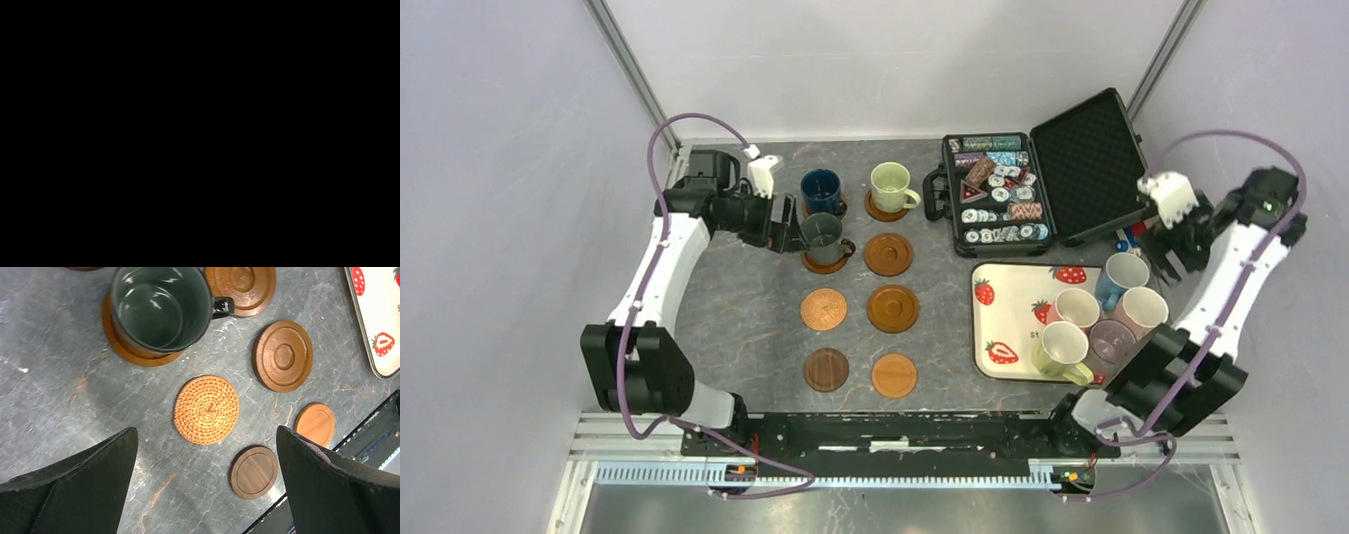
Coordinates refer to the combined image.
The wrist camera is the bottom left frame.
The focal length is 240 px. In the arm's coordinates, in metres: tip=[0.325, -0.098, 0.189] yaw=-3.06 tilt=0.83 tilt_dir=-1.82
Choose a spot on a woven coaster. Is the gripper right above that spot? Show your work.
Woven coaster: at (206, 409)
Where the gripper would land: (160, 401)
Gap right in the image ≈ 0.062 m
Gap up in the image ≈ -0.013 m
Image right, in the arm's axes = (cos(yaw), sin(yaw)) = (cos(-3.06), sin(-3.06)) = (-0.997, -0.082)
Image up, in the arm's axes = (-sin(yaw), cos(yaw)) = (0.082, -0.997)
Move = gap right × image right + gap up × image up = 0.062 × (-0.997, -0.082) + (-0.013) × (0.082, -0.997) = (-0.063, 0.008) m
Target = tip + move = (0.325, -0.098) + (-0.063, 0.008) = (0.262, -0.090) m
Length of the move = √((-0.063)² + 0.008²) = 0.064 m
Lined up (within 0.02 m)? 0.064 ≥ 0.02, so no
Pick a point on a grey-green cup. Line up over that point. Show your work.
Grey-green cup: at (160, 309)
Where the gripper would land: (160, 401)
Gap right in the image ≈ -0.001 m
Gap up in the image ≈ 0.114 m
Image right, in the arm's axes = (cos(yaw), sin(yaw)) = (cos(-3.06), sin(-3.06)) = (-0.997, -0.082)
Image up, in the arm's axes = (-sin(yaw), cos(yaw)) = (0.082, -0.997)
Move = gap right × image right + gap up × image up = -0.001 × (-0.997, -0.082) + 0.114 × (0.082, -0.997) = (0.010, -0.114) m
Target = tip + move = (0.325, -0.098) + (0.010, -0.114) = (0.335, -0.212) m
Length of the move = √(0.010² + (-0.114)²) = 0.114 m
Lined up before the move (within 0.02 m)? 0.114 ≥ 0.02, so no
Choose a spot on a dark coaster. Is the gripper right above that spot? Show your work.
Dark coaster: at (254, 472)
Where the gripper would land: (160, 401)
Gap right in the image ≈ 0.145 m
Gap up in the image ≈ -0.119 m
Image right, in the arm's axes = (cos(yaw), sin(yaw)) = (cos(-3.06), sin(-3.06)) = (-0.997, -0.082)
Image up, in the arm's axes = (-sin(yaw), cos(yaw)) = (0.082, -0.997)
Move = gap right × image right + gap up × image up = 0.145 × (-0.997, -0.082) + (-0.119) × (0.082, -0.997) = (-0.154, 0.107) m
Target = tip + move = (0.325, -0.098) + (-0.154, 0.107) = (0.171, 0.009) m
Length of the move = √((-0.154)² + 0.107²) = 0.188 m
Lined up (within 0.02 m)? 0.188 ≥ 0.02, so no
